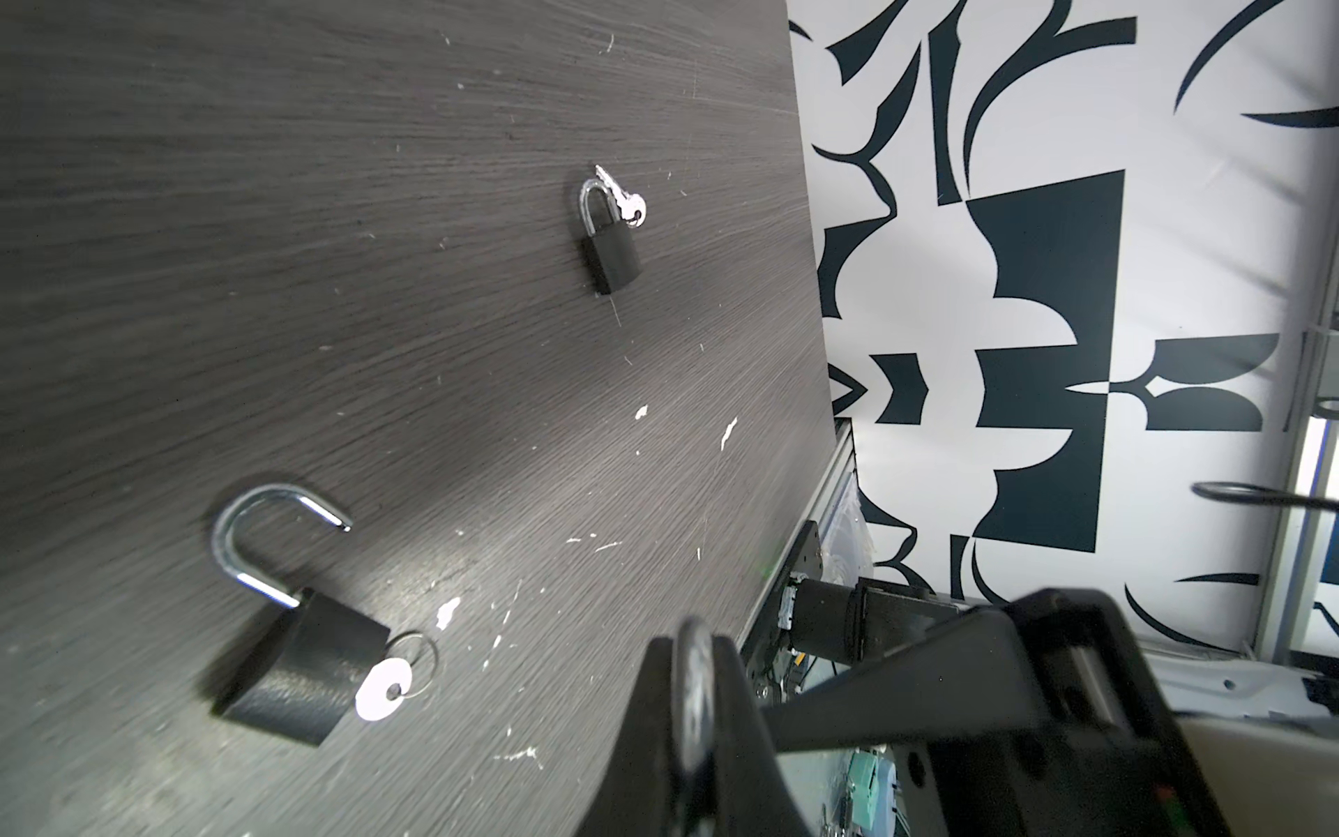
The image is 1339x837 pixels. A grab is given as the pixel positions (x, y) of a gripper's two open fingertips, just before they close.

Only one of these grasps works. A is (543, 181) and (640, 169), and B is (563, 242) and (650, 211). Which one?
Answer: B

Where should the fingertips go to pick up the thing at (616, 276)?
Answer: [[556, 195], [644, 263]]

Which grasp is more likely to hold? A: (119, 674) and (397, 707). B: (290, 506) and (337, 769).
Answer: A

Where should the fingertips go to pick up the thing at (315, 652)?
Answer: [[181, 771], [378, 567]]

